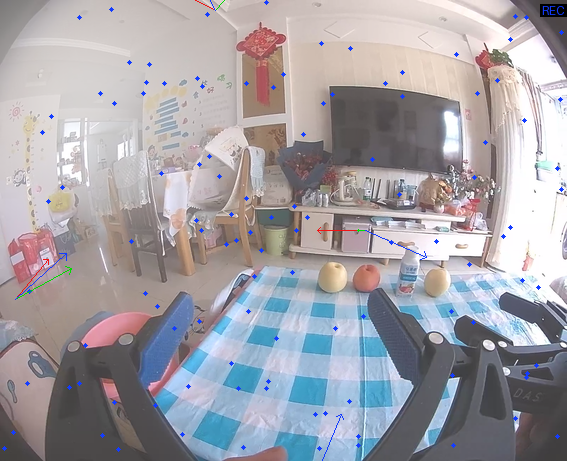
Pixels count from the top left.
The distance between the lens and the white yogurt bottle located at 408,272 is 0.49 m.
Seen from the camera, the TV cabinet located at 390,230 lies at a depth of 1.52 m.
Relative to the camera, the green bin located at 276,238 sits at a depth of 1.89 m.
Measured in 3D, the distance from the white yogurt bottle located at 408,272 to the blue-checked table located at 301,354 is 0.35 m.
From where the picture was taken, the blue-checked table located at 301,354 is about 0.37 m away.
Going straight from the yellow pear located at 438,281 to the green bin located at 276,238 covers 1.50 m.
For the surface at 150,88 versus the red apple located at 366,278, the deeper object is the surface at 150,88.
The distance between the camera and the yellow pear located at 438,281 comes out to 0.47 m.
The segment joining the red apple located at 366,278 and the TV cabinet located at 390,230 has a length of 1.16 m.
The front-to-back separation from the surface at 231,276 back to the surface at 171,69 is 0.35 m.
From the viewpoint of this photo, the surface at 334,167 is 1.81 m away.
